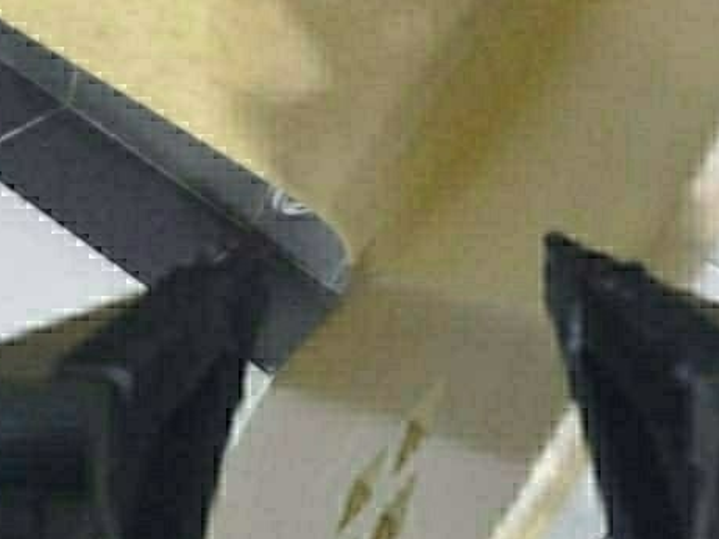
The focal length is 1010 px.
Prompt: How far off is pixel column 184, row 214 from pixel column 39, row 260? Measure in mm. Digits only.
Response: 177

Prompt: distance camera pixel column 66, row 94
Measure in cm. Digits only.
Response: 118.7

